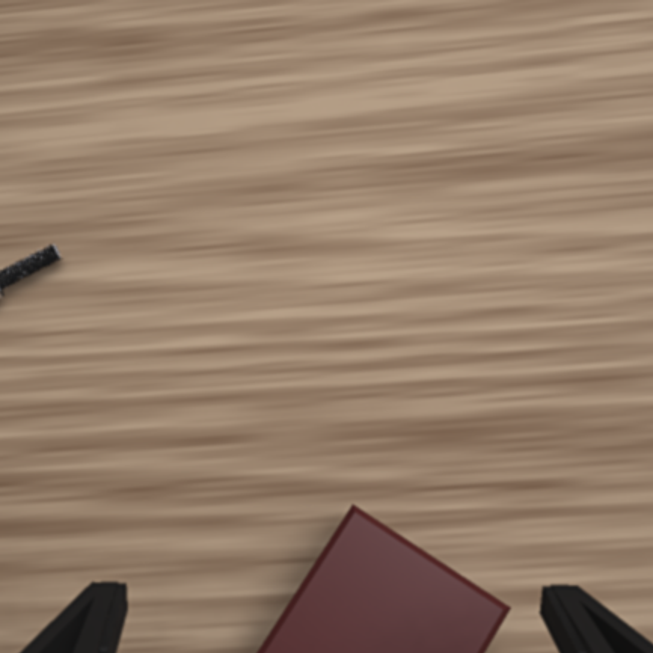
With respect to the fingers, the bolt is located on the left.
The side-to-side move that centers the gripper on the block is 0.9 centimeters right.
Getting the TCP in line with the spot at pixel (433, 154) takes 3.1 centimeters right and 6.0 centimeters up.
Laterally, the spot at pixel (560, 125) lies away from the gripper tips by 6.2 centimeters right.
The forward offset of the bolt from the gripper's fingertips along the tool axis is 9.2 centimeters.
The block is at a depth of 17.6 centimeters.
